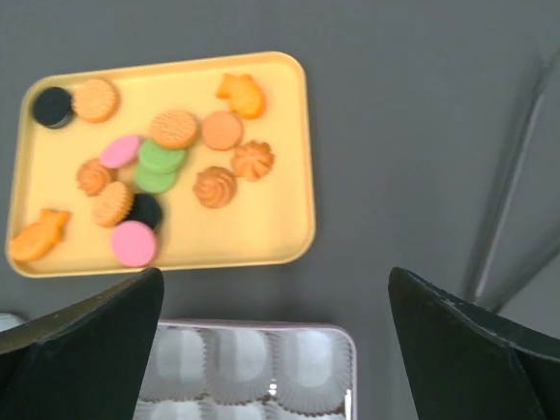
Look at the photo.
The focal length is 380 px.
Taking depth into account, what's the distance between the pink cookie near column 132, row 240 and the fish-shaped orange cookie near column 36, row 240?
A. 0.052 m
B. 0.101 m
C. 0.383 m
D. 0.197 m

B

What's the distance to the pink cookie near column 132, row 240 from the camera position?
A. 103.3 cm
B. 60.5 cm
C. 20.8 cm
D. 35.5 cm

D

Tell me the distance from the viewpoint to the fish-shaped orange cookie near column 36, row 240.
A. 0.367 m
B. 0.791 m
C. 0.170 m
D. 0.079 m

A

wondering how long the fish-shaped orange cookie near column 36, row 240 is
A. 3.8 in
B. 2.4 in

B

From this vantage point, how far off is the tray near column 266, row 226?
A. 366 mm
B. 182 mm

A

